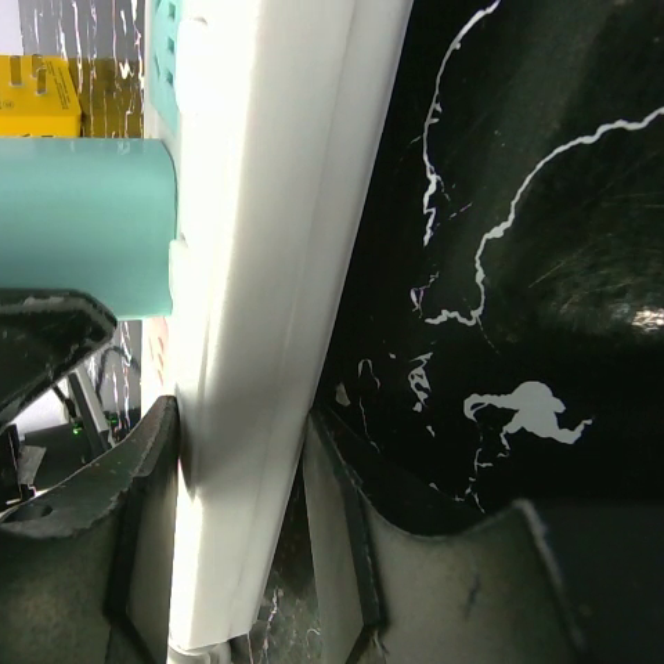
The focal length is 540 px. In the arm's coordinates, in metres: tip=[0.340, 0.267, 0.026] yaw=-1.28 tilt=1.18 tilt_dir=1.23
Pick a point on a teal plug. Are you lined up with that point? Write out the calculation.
Teal plug: pixel (69, 213)
Going straight down, the gripper lands at: (245, 408)
Offset right in the picture ≈ -0.004 m
Offset up in the picture ≈ 0.054 m
Picture right, in the arm's axes = (cos(yaw), sin(yaw)) = (cos(-1.28), sin(-1.28)) = (0.287, -0.958)
Picture up, in the arm's axes = (-sin(yaw), cos(yaw)) = (0.958, 0.287)
Move = offset right · picture right + offset up · picture up = -0.004 · (0.287, -0.958) + 0.054 · (0.958, 0.287) = (0.051, 0.019) m
New position = tip + move = (0.340, 0.267) + (0.051, 0.019) = (0.391, 0.286) m
Distance to move = √(0.051² + 0.019²) = 0.054 m
Lined up (within 0.02 m)? 0.054 ≥ 0.02, so no
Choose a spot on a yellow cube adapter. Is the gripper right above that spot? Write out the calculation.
Yellow cube adapter: pixel (26, 90)
Going straight down, the gripper lands at: (245, 408)
Offset right in the picture ≈ -0.285 m
Offset up in the picture ≈ 0.118 m
Picture right, in the arm's axes = (cos(yaw), sin(yaw)) = (cos(-1.28), sin(-1.28)) = (0.287, -0.958)
Picture up, in the arm's axes = (-sin(yaw), cos(yaw)) = (0.958, 0.287)
Move = offset right · picture right + offset up · picture up = -0.285 · (0.287, -0.958) + 0.118 · (0.958, 0.287) = (0.031, 0.307) m
New position = tip + move = (0.340, 0.267) + (0.031, 0.307) = (0.371, 0.574) m
Distance to move = √(0.031² + 0.307²) = 0.309 m
Lined up (within 0.02 m)? 0.309 ≥ 0.02, so no
